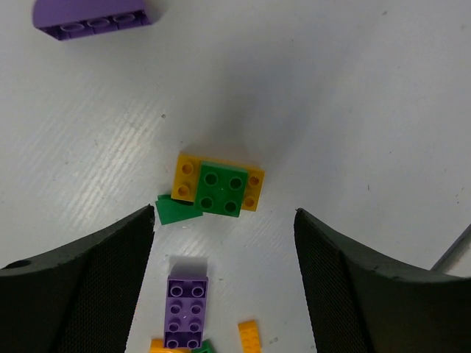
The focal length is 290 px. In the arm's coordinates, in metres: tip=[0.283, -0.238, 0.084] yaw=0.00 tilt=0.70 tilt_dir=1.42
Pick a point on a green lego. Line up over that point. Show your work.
Green lego: at (221, 183)
Going straight down, the gripper lands at: (218, 193)
Offset right in the image ≈ 0.002 m
Offset up in the image ≈ 0.006 m
Image right, in the arm's axes = (cos(yaw), sin(yaw)) = (cos(0.00), sin(0.00)) = (1.000, 0.000)
Image up, in the arm's axes = (-sin(yaw), cos(yaw)) = (0.000, 1.000)
Move = offset right * image right + offset up * image up = 0.002 * (1.000, 0.000) + 0.006 * (0.000, 1.000) = (0.002, 0.006) m
Target = tip + move = (0.283, -0.238) + (0.002, 0.006) = (0.285, -0.232) m
Length of the move = sqrt(0.002^2 + 0.006^2) = 0.006 m
Lined up before the move (within 0.02 m)? 0.006 < 0.02, so yes
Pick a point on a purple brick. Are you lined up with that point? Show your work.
Purple brick: at (185, 307)
Going straight down, the gripper lands at: (218, 193)
Offset right in the image ≈ -0.025 m
Offset up in the image ≈ -0.098 m
Image right, in the arm's axes = (cos(yaw), sin(yaw)) = (cos(0.00), sin(0.00)) = (1.000, 0.000)
Image up, in the arm's axes = (-sin(yaw), cos(yaw)) = (0.000, 1.000)
Move = offset right * image right + offset up * image up = -0.025 * (1.000, 0.000) + (-0.098) * (0.000, 1.000) = (-0.025, -0.098) m
Target = tip + move = (0.283, -0.238) + (-0.025, -0.098) = (0.258, -0.336) m
Length of the move = sqrt((-0.025)^2 + (-0.098)^2) = 0.101 m
Lined up (within 0.02 m)? 0.101 >= 0.02, so no
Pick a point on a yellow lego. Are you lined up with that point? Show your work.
Yellow lego: at (247, 329)
Going straight down, the gripper lands at: (218, 193)
Offset right in the image ≈ 0.027 m
Offset up in the image ≈ -0.134 m
Image right, in the arm's axes = (cos(yaw), sin(yaw)) = (cos(0.00), sin(0.00)) = (1.000, 0.000)
Image up, in the arm's axes = (-sin(yaw), cos(yaw)) = (0.000, 1.000)
Move = offset right * image right + offset up * image up = 0.027 * (1.000, 0.000) + (-0.134) * (0.000, 1.000) = (0.027, -0.134) m
Target = tip + move = (0.283, -0.238) + (0.027, -0.134) = (0.310, -0.372) m
Length of the move = sqrt(0.027^2 + (-0.134)^2) = 0.137 m
Lined up (within 0.02 m)? 0.137 >= 0.02, so no
